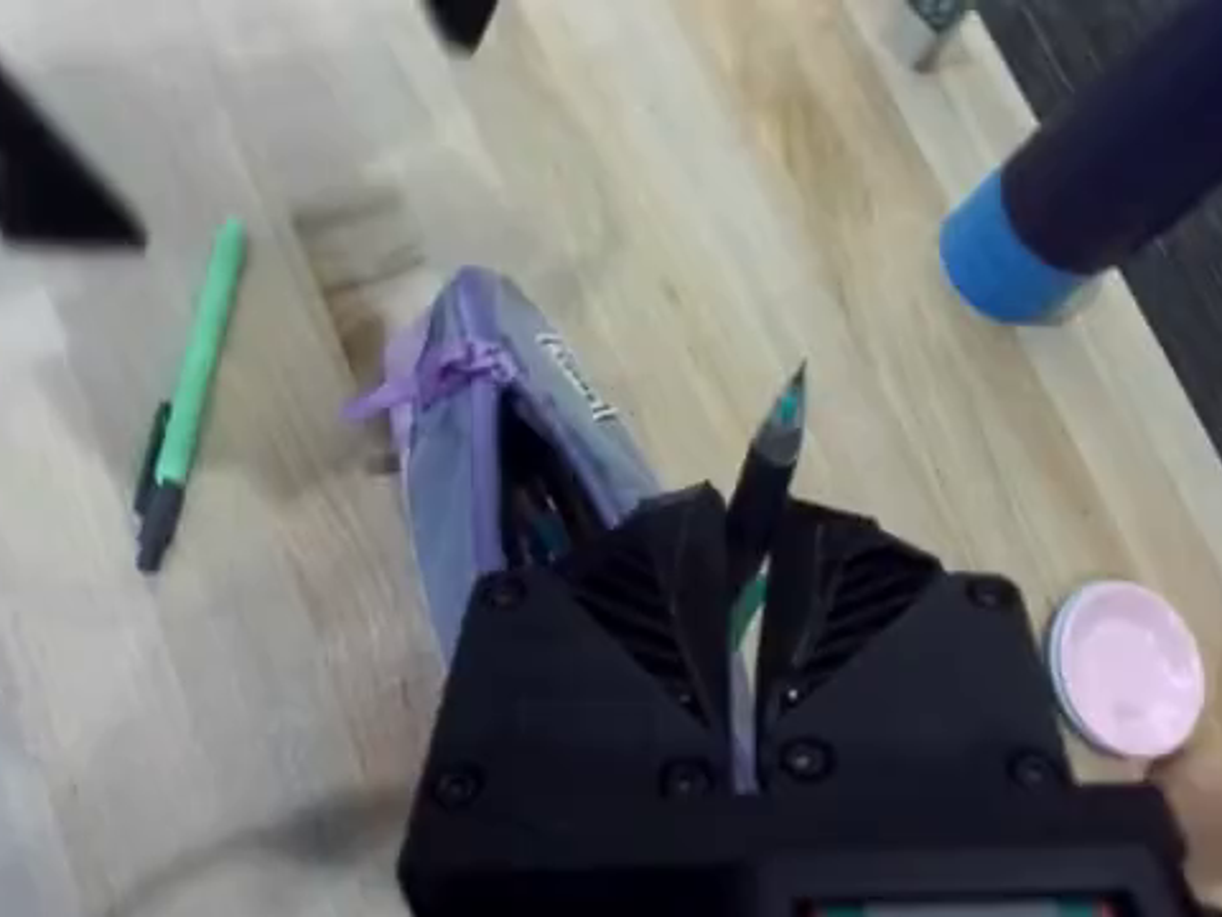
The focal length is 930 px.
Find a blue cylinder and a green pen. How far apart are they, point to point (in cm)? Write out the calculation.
Blue cylinder: pixel (1159, 128), depth: about 36.9 cm
Green pen: pixel (174, 431), depth: about 34.6 cm
Offset across the image: about 39.6 cm
Depth offset = 36.9 - 34.6 = 2.3 cm
Straight-line distance = sqrt(offset across the image^2 + depth offset^2) = sqrt(39.6^2 + 2.3^2) = 39.7 cm
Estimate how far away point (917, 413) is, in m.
0.46
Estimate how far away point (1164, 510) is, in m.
0.49
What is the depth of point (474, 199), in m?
0.42
